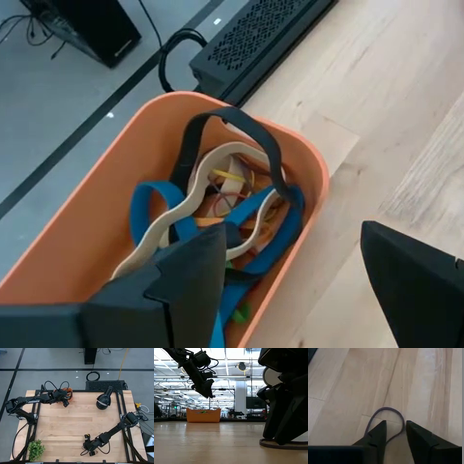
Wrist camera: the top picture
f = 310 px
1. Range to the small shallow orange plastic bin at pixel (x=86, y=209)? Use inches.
9.0 inches
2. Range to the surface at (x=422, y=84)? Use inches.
10.5 inches
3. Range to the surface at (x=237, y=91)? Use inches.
11.8 inches
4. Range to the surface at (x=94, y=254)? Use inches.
9.7 inches
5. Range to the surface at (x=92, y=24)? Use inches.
58.0 inches
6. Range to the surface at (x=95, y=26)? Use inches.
58.6 inches
